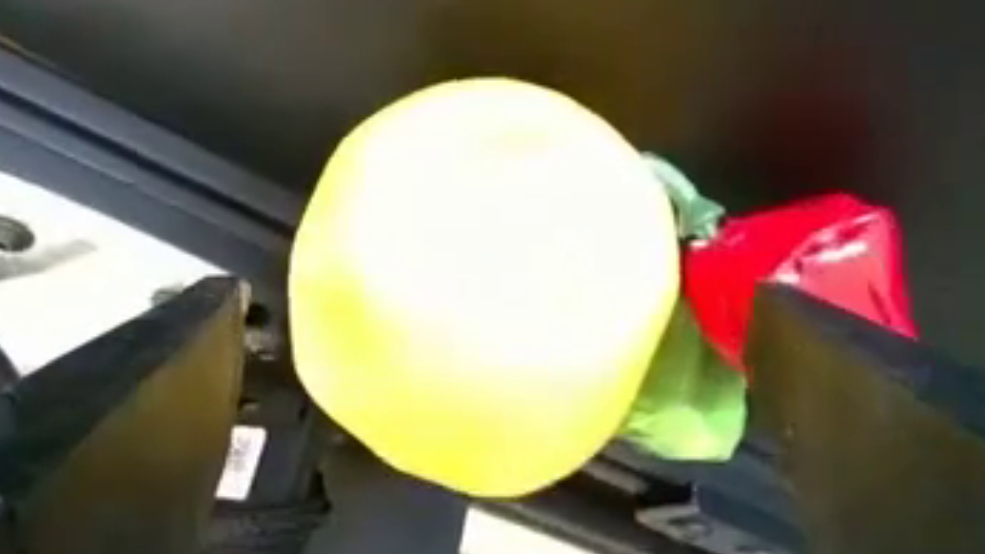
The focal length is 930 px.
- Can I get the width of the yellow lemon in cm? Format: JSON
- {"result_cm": 4.7}
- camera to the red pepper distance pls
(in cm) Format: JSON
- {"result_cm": 12.6}
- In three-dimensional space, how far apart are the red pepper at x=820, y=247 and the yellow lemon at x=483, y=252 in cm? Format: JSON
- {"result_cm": 5.0}
